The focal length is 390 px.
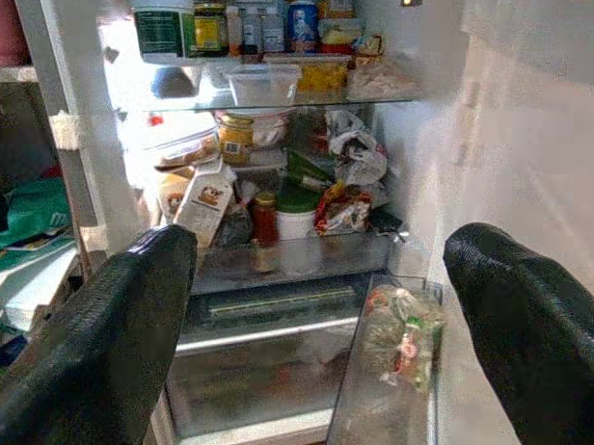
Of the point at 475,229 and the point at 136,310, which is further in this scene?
the point at 475,229

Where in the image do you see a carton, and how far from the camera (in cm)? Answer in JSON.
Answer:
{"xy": [205, 203], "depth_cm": 65.4}

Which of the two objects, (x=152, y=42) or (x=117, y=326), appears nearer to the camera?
(x=117, y=326)

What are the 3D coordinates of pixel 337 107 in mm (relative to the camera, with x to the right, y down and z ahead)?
(80, -228, 759)

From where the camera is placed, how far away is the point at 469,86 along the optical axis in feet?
1.668

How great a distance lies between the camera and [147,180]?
26.06 inches

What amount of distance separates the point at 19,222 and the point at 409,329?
699mm

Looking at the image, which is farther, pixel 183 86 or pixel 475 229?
pixel 183 86

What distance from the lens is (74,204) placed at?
47.6 cm

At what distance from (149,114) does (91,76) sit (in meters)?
0.139

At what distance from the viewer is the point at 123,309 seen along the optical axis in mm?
63

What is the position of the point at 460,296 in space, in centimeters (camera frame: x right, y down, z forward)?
(4.1, 1.8, 9.7)

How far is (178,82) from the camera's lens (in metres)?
0.602

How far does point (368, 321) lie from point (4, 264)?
62.0 cm

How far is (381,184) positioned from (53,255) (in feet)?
2.015

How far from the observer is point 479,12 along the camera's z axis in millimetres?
476

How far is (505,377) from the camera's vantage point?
7.7 centimetres

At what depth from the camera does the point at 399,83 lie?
61.2cm

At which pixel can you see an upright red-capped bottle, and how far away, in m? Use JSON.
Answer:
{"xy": [264, 219], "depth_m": 0.699}
